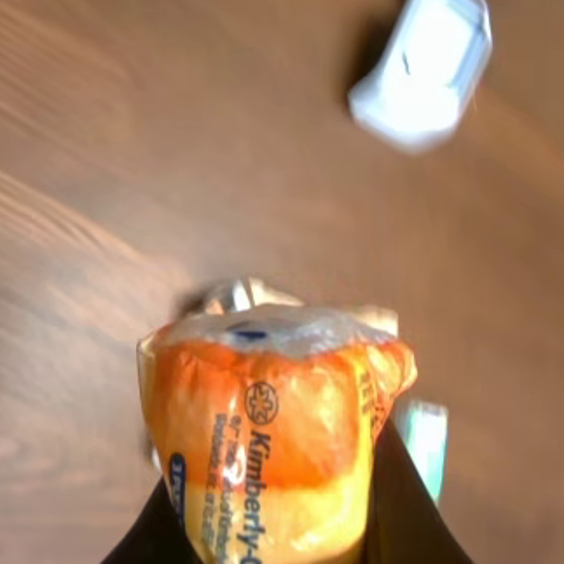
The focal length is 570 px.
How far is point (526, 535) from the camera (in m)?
0.604
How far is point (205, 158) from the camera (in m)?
0.471
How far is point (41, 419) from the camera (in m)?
0.392
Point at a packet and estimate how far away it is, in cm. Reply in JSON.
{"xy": [273, 381], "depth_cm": 6.5}
